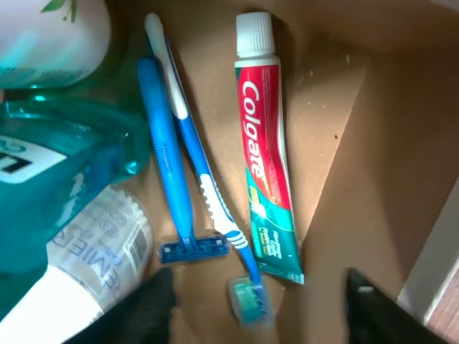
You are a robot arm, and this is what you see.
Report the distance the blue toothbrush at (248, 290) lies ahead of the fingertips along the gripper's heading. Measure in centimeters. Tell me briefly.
About 7.5 cm, forward only.

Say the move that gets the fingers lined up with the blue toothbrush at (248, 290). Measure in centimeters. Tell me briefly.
You'd go 0.7 cm left and 8.3 cm down.

